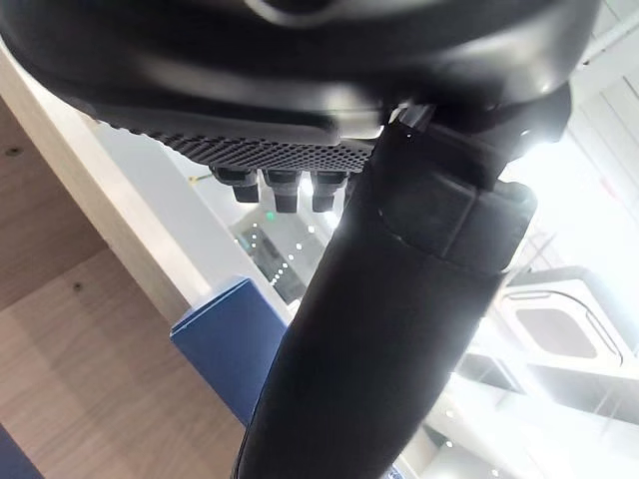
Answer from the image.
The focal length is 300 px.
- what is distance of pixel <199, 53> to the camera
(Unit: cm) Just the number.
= 4
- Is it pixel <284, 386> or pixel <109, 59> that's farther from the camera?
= pixel <284, 386>
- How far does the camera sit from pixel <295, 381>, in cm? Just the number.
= 6
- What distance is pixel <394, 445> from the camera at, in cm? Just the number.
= 6
